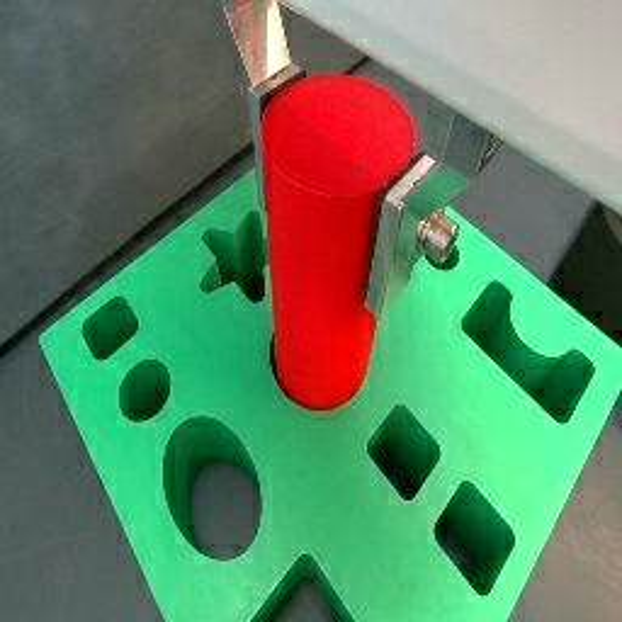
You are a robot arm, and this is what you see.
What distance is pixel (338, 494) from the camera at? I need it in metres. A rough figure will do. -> about 0.17 metres
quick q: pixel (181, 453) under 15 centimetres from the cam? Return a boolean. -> false
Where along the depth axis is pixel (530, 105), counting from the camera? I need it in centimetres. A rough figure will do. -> about 6 centimetres
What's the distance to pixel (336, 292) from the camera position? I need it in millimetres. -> about 132 millimetres
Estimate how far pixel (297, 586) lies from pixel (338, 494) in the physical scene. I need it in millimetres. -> about 54 millimetres
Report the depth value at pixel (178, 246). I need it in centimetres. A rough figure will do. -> about 24 centimetres
